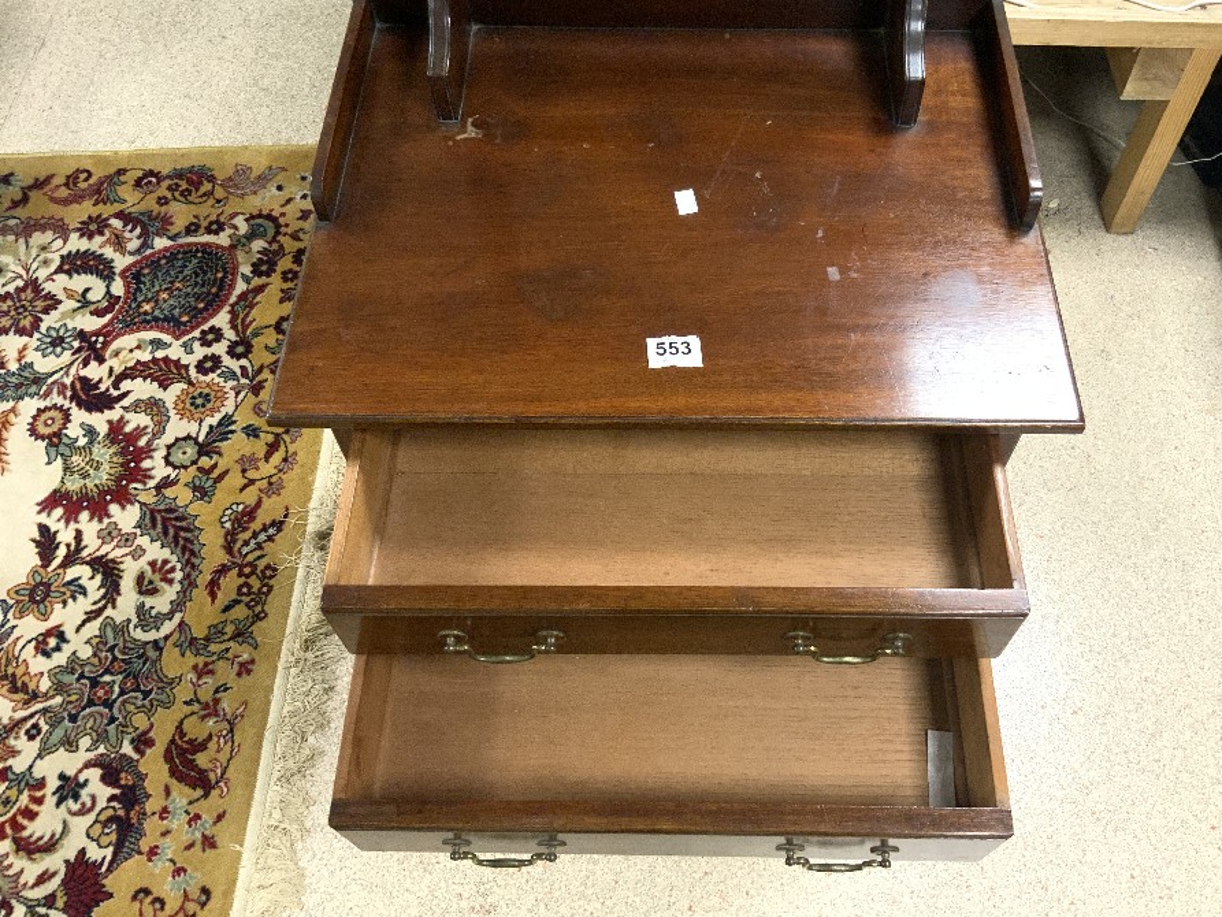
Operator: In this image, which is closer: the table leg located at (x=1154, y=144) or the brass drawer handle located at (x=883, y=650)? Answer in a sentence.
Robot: The nearer to the camera, of the table leg located at (x=1154, y=144) and the brass drawer handle located at (x=883, y=650), is the brass drawer handle.
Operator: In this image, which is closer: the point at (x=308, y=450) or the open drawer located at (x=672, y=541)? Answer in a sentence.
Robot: The nearer to the camera, of the point at (x=308, y=450) and the open drawer located at (x=672, y=541), is the open drawer located at (x=672, y=541).
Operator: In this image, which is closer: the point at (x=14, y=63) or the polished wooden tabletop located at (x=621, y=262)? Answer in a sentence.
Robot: The nearer to the camera, of the point at (x=14, y=63) and the polished wooden tabletop located at (x=621, y=262), is the polished wooden tabletop located at (x=621, y=262).
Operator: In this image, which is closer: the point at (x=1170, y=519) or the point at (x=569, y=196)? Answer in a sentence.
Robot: The nearer to the camera, of the point at (x=1170, y=519) and the point at (x=569, y=196), is the point at (x=569, y=196).
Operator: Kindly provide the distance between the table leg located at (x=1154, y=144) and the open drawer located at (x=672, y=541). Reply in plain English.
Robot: Straight-line distance, the table leg located at (x=1154, y=144) to the open drawer located at (x=672, y=541): 3.3 ft.
